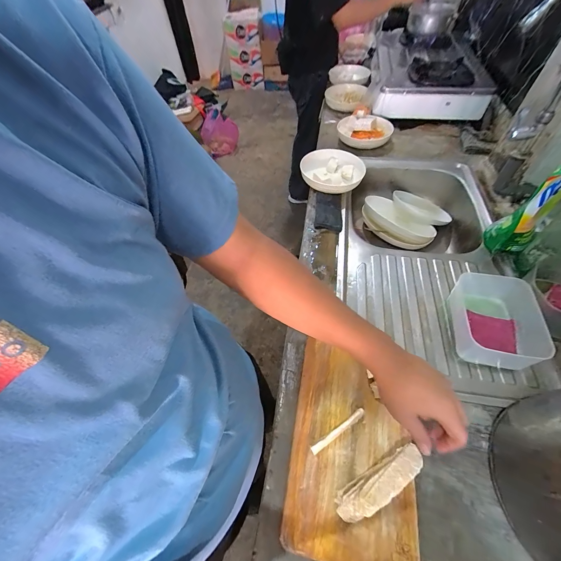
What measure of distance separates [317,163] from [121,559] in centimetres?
90.3

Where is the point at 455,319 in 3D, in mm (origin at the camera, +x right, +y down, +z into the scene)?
(367, 82, 560)

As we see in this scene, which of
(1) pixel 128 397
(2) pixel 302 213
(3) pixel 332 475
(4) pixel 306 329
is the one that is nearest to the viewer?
(1) pixel 128 397

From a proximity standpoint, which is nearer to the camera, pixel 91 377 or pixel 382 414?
pixel 91 377

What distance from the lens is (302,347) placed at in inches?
20.76

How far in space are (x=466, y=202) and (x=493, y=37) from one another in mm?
667

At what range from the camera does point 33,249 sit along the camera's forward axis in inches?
5.35

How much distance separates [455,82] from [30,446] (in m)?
1.347

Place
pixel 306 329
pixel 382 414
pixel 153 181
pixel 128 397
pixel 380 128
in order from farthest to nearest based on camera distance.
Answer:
pixel 380 128, pixel 382 414, pixel 306 329, pixel 153 181, pixel 128 397

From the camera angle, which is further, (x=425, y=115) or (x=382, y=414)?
(x=425, y=115)

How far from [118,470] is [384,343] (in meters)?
0.274

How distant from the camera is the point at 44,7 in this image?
142mm

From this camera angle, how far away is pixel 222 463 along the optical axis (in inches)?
11.32

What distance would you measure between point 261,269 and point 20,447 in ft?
0.824

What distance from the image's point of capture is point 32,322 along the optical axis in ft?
0.450

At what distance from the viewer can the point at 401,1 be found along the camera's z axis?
121.6 cm

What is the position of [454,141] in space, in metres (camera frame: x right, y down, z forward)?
(0.613, -0.489, 0.939)

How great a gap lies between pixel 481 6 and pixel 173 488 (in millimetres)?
2092

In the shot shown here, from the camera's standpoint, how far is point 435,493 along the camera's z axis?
39.0 centimetres

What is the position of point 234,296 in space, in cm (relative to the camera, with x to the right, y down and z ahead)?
(-26.1, 8.9, 152.3)

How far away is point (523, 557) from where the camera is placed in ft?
1.142

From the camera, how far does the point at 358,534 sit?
35.7 centimetres

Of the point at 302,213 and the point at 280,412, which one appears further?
the point at 302,213
